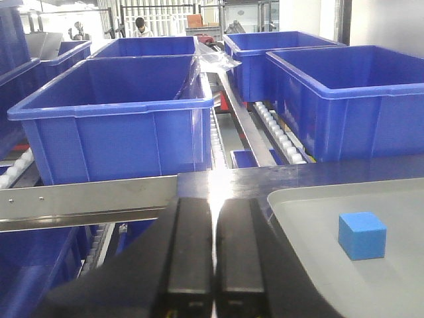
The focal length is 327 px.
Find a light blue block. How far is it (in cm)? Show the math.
Location: (360, 235)
Edges: (362, 212), (362, 259)
Apparent span = 259 − 212 = 47 px
True span ≈ 4.2 cm
Depth = focal length × true span ÷ apparent span = 327 × 4.2 ÷ 47 = 29.2 cm
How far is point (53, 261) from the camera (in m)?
1.235
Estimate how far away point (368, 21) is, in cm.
105.9
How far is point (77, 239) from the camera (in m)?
1.224
